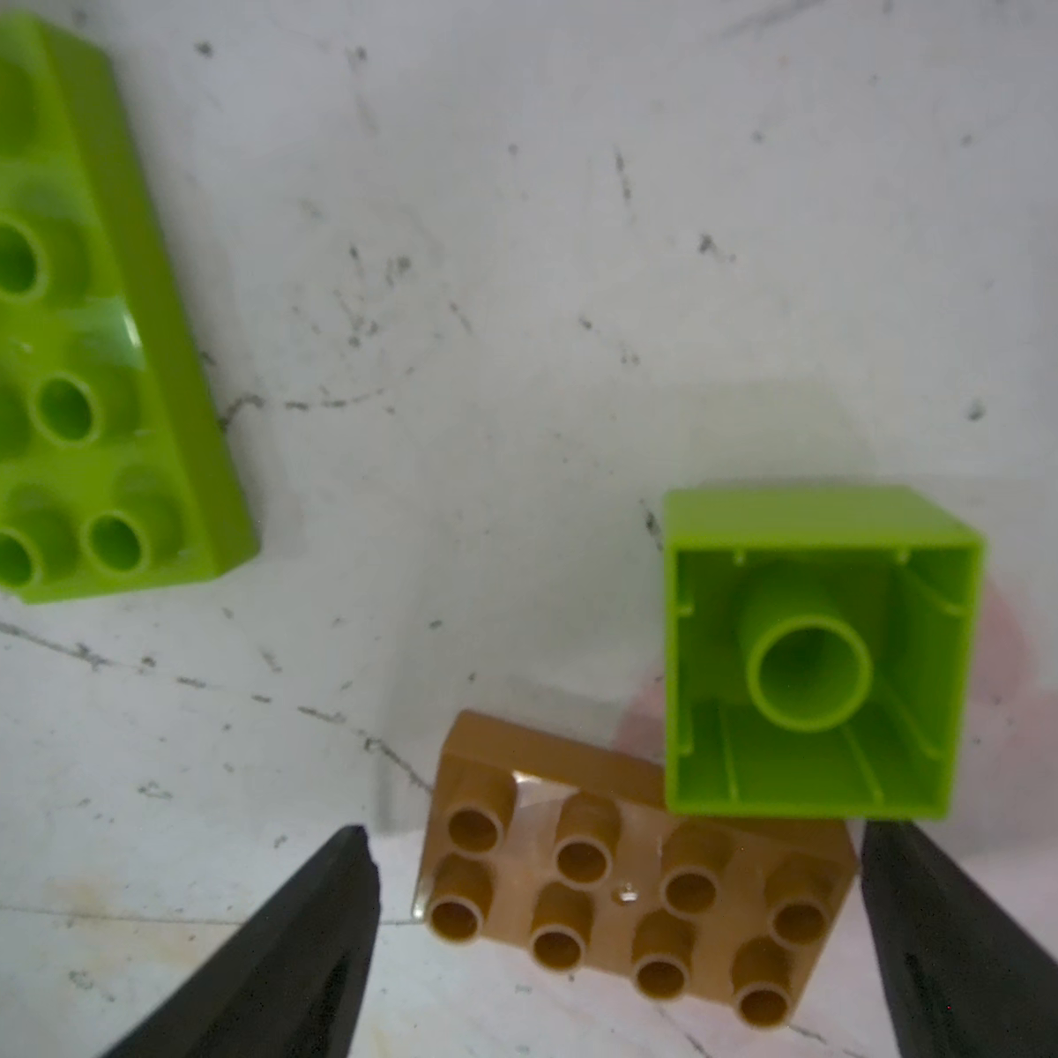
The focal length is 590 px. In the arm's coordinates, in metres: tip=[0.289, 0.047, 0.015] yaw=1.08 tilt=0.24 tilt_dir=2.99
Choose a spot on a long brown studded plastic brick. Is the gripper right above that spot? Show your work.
Long brown studded plastic brick: pixel (565, 868)
Going straight down, the gripper lands at: (617, 855)
Offset right in the picture ~ -0.006 m
Offset up in the picture ~ 0.003 m
Picture right, in the arm's axes = (cos(yaw), sin(yaw)) = (cos(1.08), sin(1.08)) = (0.471, 0.882)
Picture up, in the arm's axes = (-sin(yaw), cos(yaw)) = (-0.882, 0.471)
Move = offset right * picture right + offset up * picture up = -0.006 * (0.471, 0.882) + 0.003 * (-0.882, 0.471) = (-0.005, -0.004) m
Goal = tip + move = (0.289, 0.047) + (-0.005, -0.004) = (0.284, 0.043) m
Distance to move = sqrt((-0.005)**2 + (-0.004)**2) = 0.006 m
Lined up (within 0.02 m)? 0.006 < 0.02, so yes
